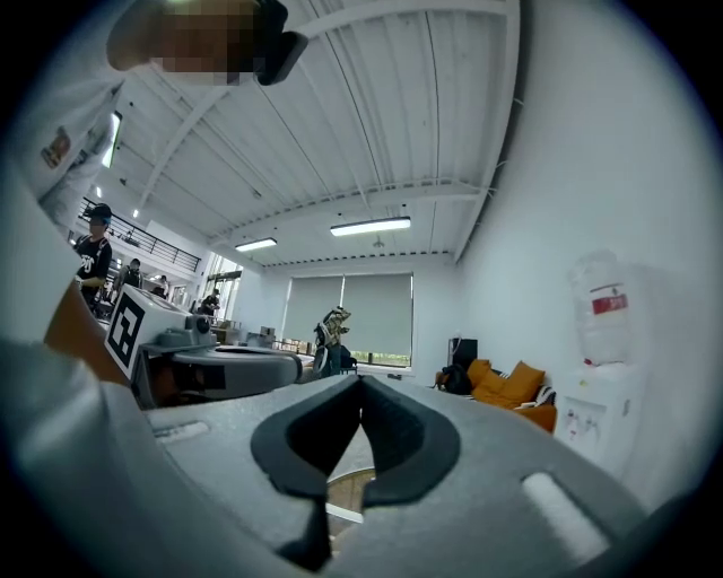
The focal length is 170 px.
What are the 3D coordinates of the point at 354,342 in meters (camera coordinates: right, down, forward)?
(-0.226, 1.256, 3.955)

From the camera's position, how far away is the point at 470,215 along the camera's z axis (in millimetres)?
2217

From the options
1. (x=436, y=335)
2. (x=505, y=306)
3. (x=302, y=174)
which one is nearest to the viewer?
(x=505, y=306)

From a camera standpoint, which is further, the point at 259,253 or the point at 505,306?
the point at 259,253

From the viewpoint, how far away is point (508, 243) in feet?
4.90

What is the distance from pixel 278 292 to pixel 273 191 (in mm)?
3195

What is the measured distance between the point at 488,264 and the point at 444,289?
1.52m

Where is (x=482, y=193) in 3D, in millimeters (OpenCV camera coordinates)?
(1476, -1196, 1689)

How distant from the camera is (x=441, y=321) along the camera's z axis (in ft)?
11.12

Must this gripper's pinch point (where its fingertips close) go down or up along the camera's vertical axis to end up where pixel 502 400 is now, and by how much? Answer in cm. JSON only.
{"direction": "down", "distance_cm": 85.3}

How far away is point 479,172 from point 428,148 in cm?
70.2

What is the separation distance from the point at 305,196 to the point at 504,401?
3336 mm

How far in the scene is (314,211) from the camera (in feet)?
7.93

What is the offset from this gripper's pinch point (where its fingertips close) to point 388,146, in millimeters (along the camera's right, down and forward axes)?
(271, -1617, 1409)

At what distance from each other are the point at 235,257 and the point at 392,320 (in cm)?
447.5

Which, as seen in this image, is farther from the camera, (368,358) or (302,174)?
(368,358)

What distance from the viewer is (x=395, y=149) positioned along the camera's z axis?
154.6cm

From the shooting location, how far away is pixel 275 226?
9.163 ft

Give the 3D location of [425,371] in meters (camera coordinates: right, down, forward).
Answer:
(1.262, 1.681, 3.184)

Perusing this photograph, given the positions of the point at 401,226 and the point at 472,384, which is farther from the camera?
the point at 401,226

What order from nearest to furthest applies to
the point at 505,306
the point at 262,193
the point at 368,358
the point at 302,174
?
the point at 505,306 → the point at 302,174 → the point at 262,193 → the point at 368,358

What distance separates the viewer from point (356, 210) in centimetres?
257.8

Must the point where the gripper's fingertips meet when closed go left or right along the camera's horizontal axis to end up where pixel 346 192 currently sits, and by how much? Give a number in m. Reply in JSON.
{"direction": "left", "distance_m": 0.242}

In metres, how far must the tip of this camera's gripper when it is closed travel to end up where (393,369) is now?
3.76

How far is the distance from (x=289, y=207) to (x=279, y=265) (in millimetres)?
2862

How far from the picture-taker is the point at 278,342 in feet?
13.85

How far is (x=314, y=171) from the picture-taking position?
1.87m
